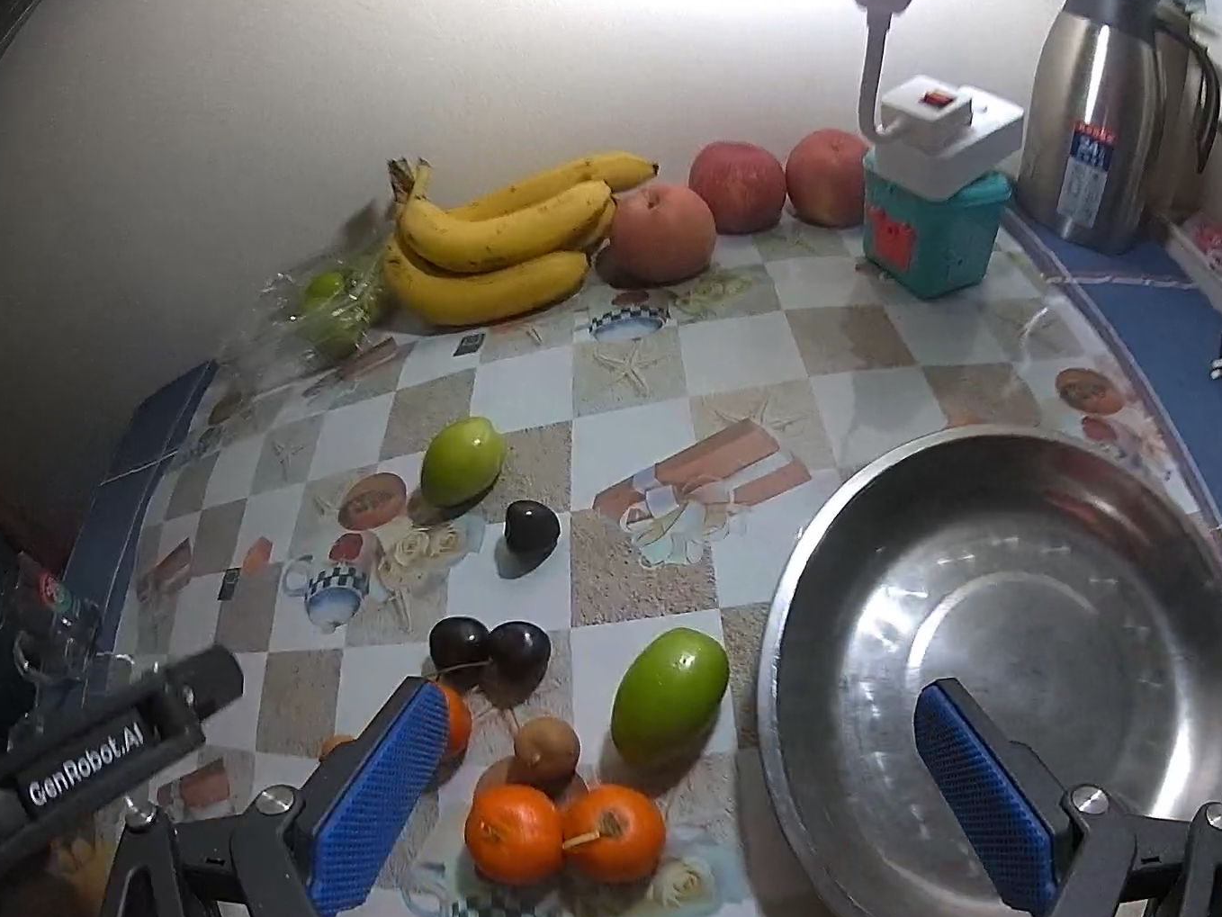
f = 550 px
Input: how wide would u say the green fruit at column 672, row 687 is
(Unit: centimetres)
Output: About 3.6 centimeters
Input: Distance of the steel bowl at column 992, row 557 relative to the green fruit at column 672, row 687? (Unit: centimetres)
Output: About 15.8 centimeters
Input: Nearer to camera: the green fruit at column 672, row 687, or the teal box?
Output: The green fruit
